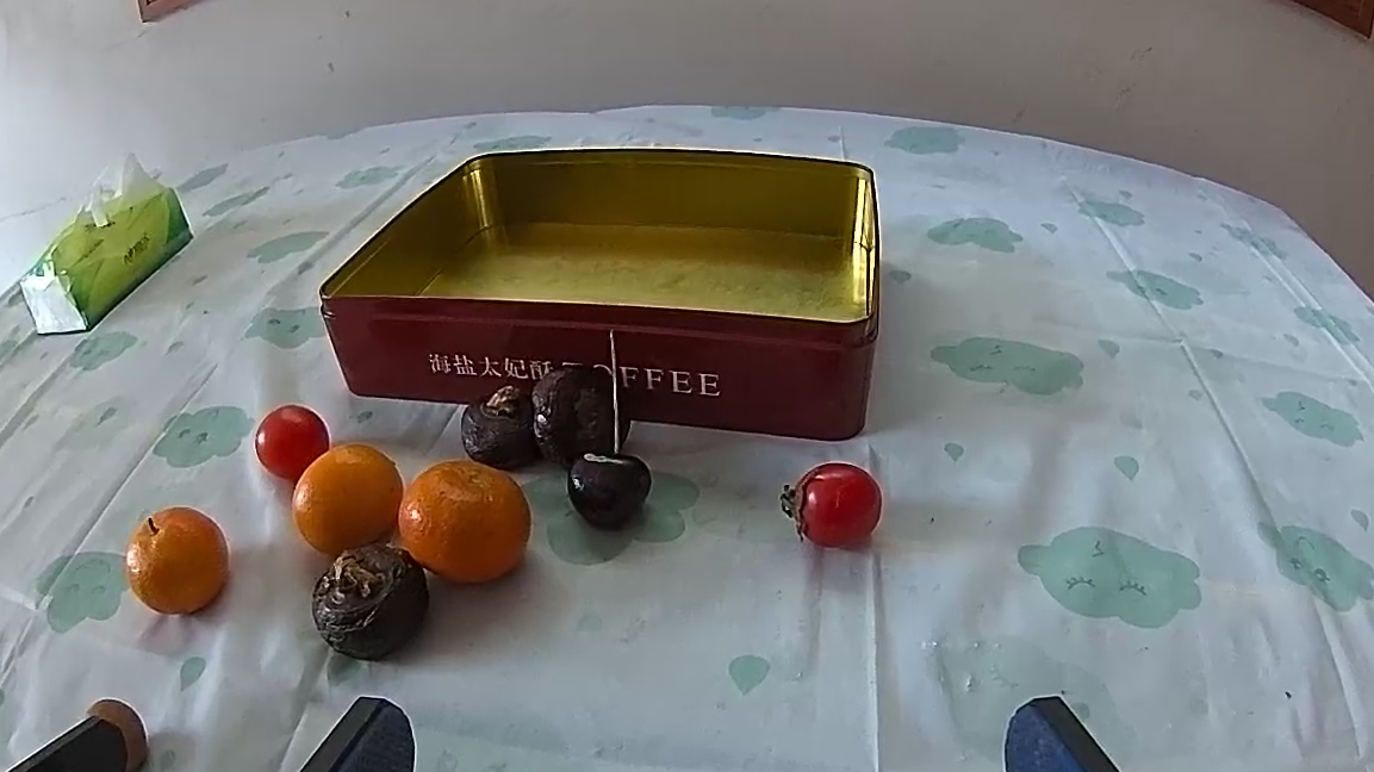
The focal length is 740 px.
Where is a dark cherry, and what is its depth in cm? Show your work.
Pixel: (608, 489)
Opposite edges: (567, 491), (648, 494)
Size in pixels = sqrt((648 - 567)**2 + (494 - 491)**2) = 81 px
True size ~ 2.7 cm
Distance from the camera = focal length * true size / size in pixels = 740 * 2.7 / 81 = 24.7 cm
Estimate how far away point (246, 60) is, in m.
0.689
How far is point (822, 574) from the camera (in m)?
0.232
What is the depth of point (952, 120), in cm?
66.4
